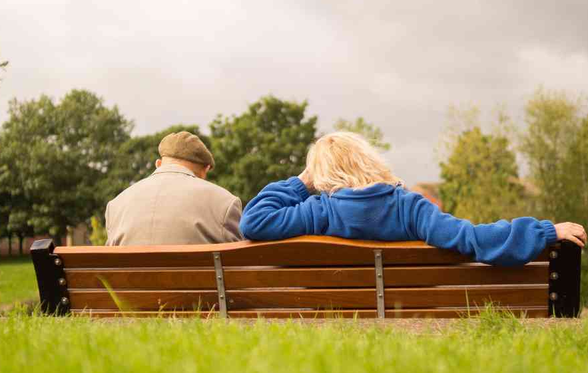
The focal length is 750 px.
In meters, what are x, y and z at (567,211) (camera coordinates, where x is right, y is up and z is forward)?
(11.42, -1.03, 31.19)

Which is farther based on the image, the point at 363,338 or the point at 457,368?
the point at 363,338

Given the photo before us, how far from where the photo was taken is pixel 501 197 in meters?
34.8

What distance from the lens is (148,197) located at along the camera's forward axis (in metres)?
5.61

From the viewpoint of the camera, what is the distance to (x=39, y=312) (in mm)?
4669

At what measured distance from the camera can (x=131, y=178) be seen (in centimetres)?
5185

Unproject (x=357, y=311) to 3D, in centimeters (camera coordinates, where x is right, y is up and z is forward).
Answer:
(37, -73, 437)

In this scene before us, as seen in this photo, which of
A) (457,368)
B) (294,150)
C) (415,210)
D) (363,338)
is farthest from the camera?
(294,150)

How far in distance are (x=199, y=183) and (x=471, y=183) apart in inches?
1415

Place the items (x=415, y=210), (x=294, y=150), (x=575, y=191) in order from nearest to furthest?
(x=415, y=210) → (x=575, y=191) → (x=294, y=150)

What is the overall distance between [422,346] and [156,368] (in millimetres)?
1199

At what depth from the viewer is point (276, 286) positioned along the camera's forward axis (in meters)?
4.59

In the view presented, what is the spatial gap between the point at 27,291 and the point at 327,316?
93.7ft

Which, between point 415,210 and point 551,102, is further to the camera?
point 551,102

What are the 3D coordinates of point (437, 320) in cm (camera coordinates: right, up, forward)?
(87, -82, 456)

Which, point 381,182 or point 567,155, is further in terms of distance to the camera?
point 567,155

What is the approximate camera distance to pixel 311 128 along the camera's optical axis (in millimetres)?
52181

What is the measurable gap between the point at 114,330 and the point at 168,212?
209 centimetres

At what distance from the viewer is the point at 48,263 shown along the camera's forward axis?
15.9 feet

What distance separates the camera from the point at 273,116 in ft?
172

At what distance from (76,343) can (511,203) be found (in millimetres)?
34954

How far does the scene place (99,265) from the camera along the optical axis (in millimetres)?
4790

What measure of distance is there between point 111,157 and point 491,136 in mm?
27540
